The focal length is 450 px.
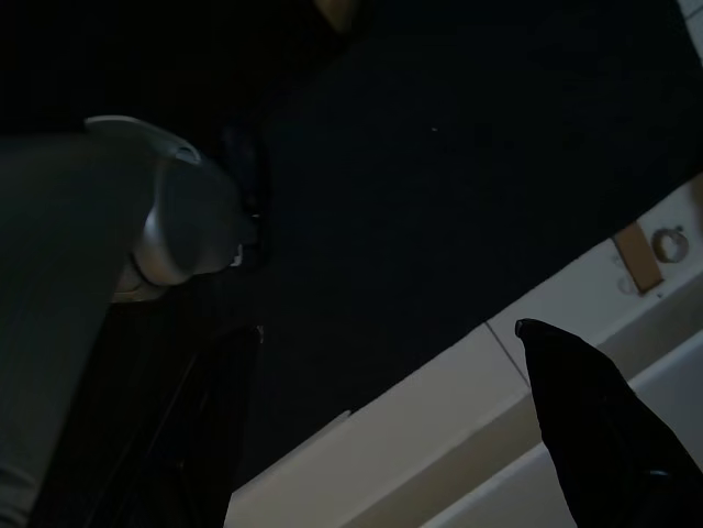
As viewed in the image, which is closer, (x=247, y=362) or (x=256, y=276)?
(x=247, y=362)

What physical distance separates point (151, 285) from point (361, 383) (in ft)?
1.393

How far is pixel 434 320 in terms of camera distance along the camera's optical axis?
2.063ft

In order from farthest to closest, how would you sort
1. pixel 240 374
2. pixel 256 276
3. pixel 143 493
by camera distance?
1. pixel 256 276
2. pixel 240 374
3. pixel 143 493

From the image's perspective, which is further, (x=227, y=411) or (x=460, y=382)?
(x=460, y=382)

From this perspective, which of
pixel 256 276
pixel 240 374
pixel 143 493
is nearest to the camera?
pixel 143 493

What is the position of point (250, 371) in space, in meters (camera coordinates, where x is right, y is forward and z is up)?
(-0.023, 0.097, -0.025)

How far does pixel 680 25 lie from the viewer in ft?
1.973

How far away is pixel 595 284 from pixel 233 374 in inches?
26.20

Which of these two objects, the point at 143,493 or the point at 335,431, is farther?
the point at 335,431

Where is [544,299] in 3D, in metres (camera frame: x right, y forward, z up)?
(0.272, 0.635, -0.059)

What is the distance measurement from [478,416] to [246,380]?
0.628 metres

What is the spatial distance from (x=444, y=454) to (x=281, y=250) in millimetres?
386

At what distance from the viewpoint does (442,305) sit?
62.5 cm

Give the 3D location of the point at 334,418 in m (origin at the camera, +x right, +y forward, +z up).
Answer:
(-0.028, 0.642, -0.231)

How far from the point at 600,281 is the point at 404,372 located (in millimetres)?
310

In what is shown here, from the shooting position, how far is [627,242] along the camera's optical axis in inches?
24.94

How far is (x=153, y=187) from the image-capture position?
0.787 feet

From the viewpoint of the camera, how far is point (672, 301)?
2.088ft

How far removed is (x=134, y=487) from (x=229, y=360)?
29mm

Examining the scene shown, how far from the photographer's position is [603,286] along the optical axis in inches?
25.18

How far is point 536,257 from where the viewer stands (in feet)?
2.053

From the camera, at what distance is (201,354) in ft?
0.290
